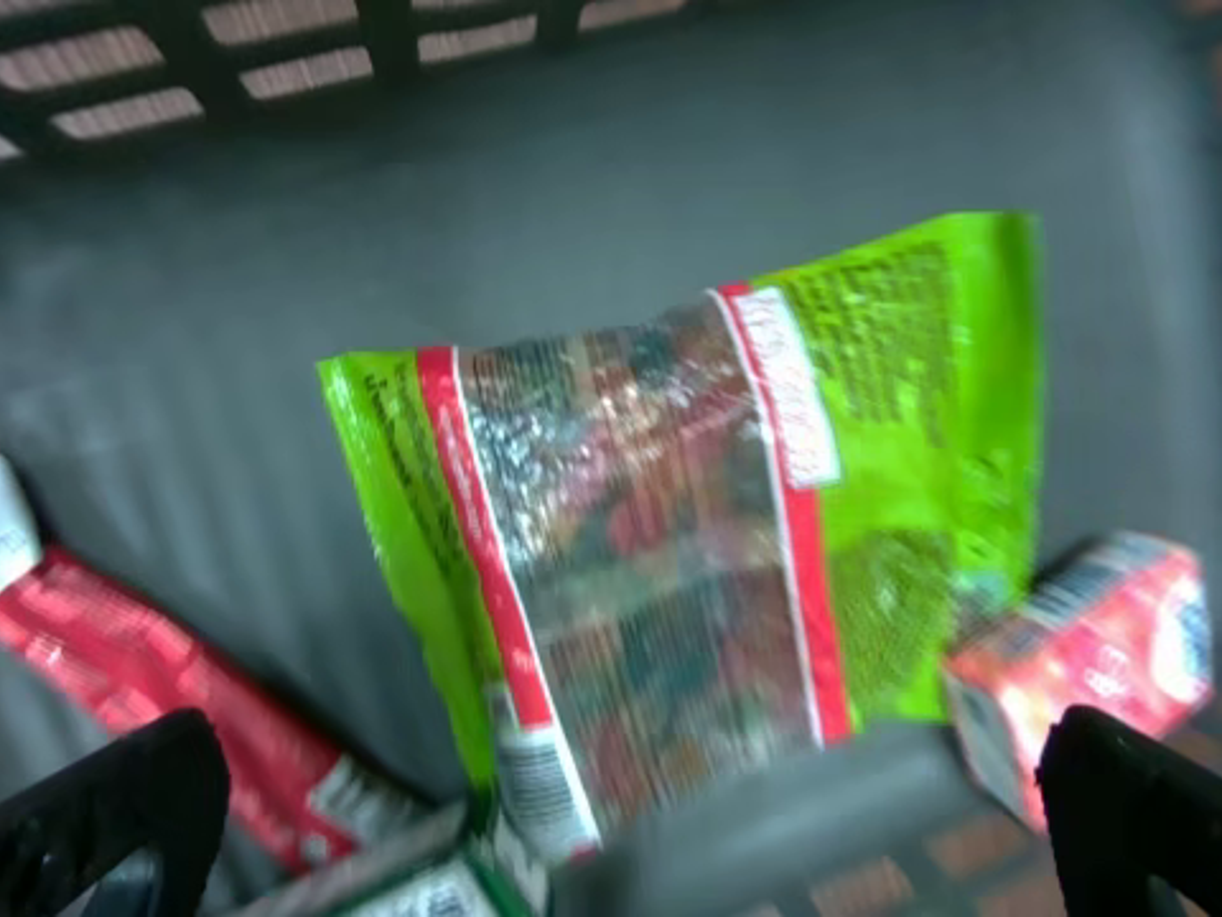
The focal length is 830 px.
the green packet at pixel [696, 500] depth estimate (inches):
7.7
the barcode label at pixel [543, 798] depth estimate (inches):
7.9
the barcode label at pixel [543, 798] width, estimated (inches):
0.7
the green packet at pixel [696, 500] measured width (inches):
6.5
